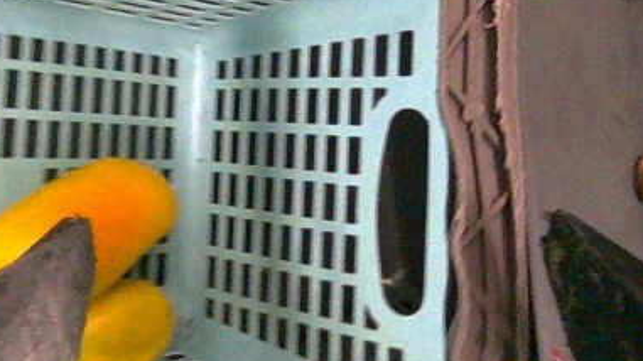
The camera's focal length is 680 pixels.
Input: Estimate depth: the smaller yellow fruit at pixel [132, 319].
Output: Close to 14.6 in.
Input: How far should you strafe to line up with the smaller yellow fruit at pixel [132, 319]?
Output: 2.9 in to the left.
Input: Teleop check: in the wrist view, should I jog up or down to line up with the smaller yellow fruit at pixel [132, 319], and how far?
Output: Target offset 8.9 in down.
